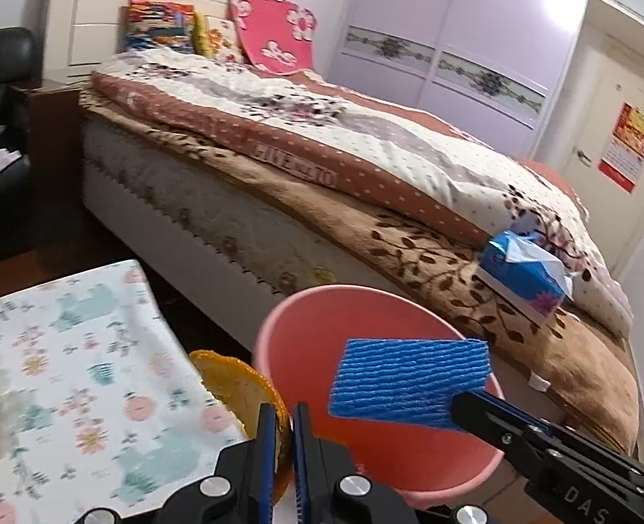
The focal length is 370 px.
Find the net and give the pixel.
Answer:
[410, 380]

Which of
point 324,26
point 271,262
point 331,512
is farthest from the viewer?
point 324,26

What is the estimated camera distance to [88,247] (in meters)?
1.125

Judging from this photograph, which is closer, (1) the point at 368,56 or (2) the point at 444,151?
(2) the point at 444,151

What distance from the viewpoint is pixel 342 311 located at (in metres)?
0.369

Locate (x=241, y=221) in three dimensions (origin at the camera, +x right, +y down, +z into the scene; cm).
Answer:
(-15.6, -8.1, 72.0)

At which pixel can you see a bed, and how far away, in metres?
[349, 170], 0.631 metres

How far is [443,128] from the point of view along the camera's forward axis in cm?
146.9

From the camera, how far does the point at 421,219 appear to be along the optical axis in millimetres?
617

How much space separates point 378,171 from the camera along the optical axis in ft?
2.020

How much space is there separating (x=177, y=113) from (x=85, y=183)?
1.789 ft

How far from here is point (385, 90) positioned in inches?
109.54

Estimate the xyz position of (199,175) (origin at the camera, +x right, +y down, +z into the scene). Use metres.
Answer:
(-0.255, -0.190, 0.754)

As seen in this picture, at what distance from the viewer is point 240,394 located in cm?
13.1

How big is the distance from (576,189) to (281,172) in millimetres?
2888

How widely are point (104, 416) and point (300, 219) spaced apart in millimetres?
468

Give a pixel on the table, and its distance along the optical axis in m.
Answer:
[94, 334], 0.264 m

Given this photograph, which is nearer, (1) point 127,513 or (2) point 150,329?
(1) point 127,513

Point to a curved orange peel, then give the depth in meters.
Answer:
(235, 389), 0.131 meters

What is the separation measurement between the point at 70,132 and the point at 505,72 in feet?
8.517

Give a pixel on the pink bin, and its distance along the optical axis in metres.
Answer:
[306, 346], 0.355 metres

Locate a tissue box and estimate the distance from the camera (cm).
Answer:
(525,273), 47.6 cm

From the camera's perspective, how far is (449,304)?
0.514 metres
